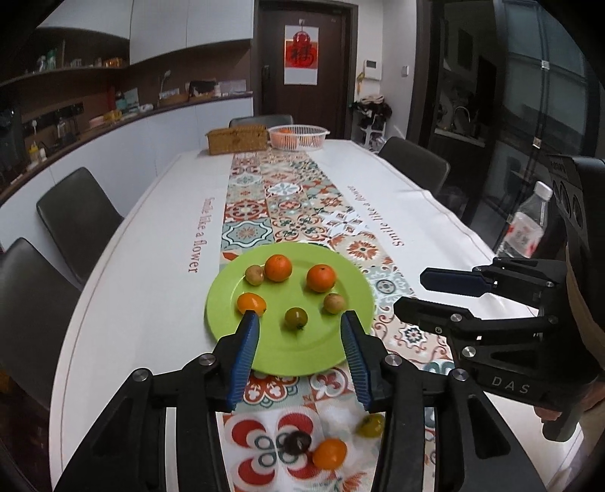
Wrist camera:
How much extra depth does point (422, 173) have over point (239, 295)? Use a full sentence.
The extra depth of point (422, 173) over point (239, 295) is 0.38 metres.

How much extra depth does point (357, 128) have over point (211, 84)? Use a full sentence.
The extra depth of point (357, 128) over point (211, 84) is 0.54 metres.

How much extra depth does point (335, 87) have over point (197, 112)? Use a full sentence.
The extra depth of point (335, 87) over point (197, 112) is 0.46 metres.

